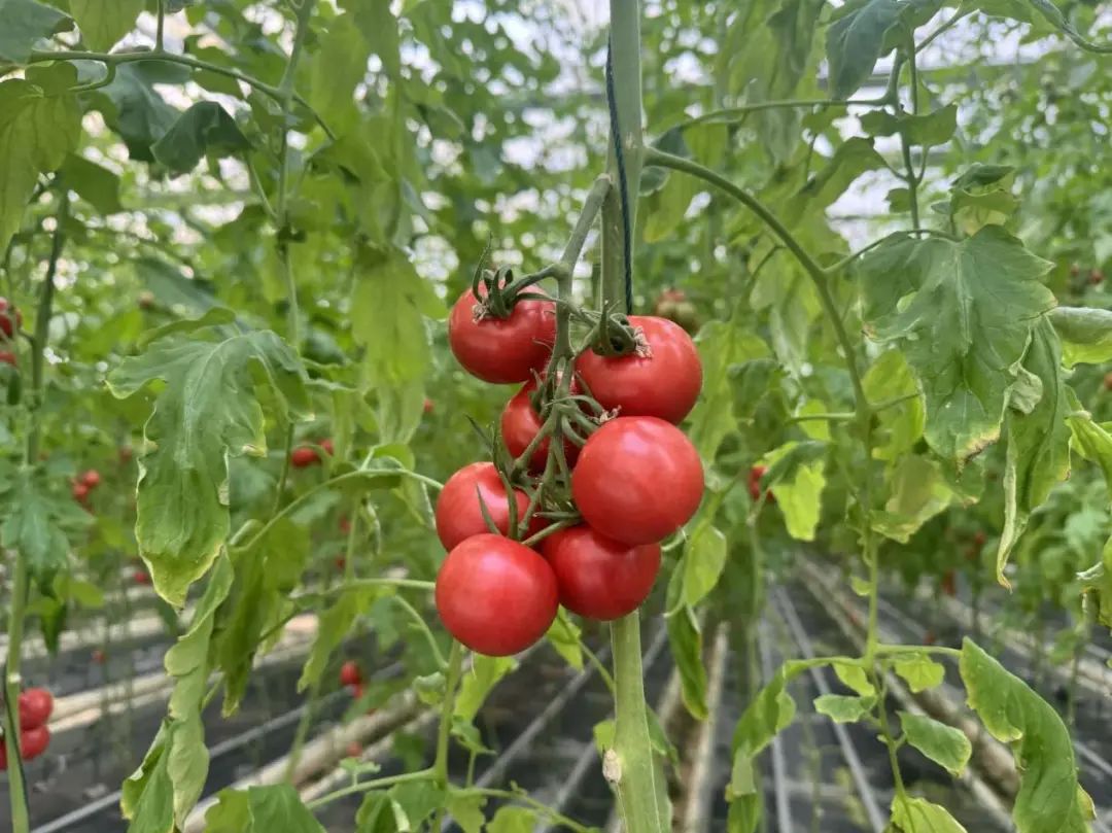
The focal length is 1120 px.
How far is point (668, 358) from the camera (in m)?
0.56
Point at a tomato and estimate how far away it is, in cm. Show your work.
Position in the image: (637, 480)
Endpoints: (575, 499), (700, 460)
Span in the image = √((700 - 575)² + (499 - 460)²) = 131 px
Real span ≈ 6.2 cm
Distance = focal length · real span / span in the image = 1120 · 6.2 / 131 = 53.0 cm
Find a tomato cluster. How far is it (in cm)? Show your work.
Position in the image: (576, 497)
Endpoints: (506, 654), (629, 317)
Span in the image = √((629 - 506)² + (654 - 317)²) = 359 px
Real span ≈ 17.8 cm
Distance = focal length · real span / span in the image = 1120 · 17.8 / 359 = 55.5 cm
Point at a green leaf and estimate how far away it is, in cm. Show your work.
Position in the image: (202, 442)
Endpoints: (154, 588), (235, 335)
Span in the image = √((235 - 154)² + (588 - 335)²) = 266 px
Real span ≈ 14.2 cm
Distance = focal length · real span / span in the image = 1120 · 14.2 / 266 = 59.8 cm
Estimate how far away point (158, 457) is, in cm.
59.4
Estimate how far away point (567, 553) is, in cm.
56.4
